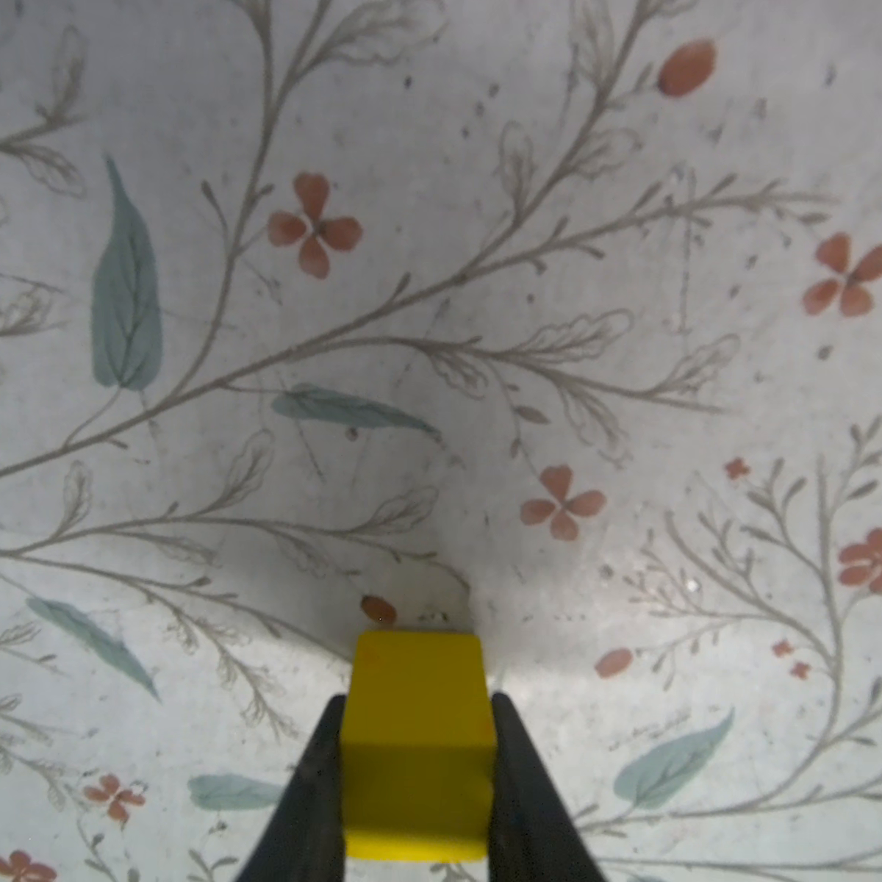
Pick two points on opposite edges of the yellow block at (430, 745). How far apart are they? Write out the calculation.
True span ≈ 2.5 cm
Edges: (340, 744), (495, 747)
Apparent span = √((495 - 340)² + (747 - 744)²) = 155 px
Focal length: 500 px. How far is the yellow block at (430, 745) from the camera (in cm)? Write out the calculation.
Depth = focal length × true span / apparent span = 500 × 2.5 / 155 = 8.1 cm
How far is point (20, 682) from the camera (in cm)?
11.7
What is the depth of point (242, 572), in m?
0.10
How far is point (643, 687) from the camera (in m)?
0.10
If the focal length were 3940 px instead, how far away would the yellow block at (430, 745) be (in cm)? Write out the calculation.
Depth = focal length × true span / apparent span = 3940 × 2.5 / 155 = 63.5 cm
